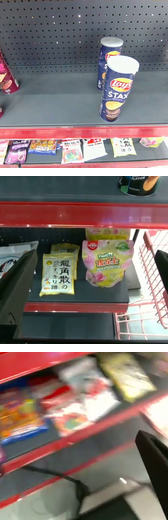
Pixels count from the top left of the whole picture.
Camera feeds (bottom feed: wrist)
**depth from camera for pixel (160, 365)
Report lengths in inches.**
32.0 inches

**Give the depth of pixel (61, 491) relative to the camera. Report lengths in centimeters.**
108.5 centimeters

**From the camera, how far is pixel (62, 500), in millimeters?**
1069 millimeters

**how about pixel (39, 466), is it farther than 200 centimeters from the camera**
nope

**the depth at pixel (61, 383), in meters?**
0.693 meters

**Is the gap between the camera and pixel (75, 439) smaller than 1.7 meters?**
yep

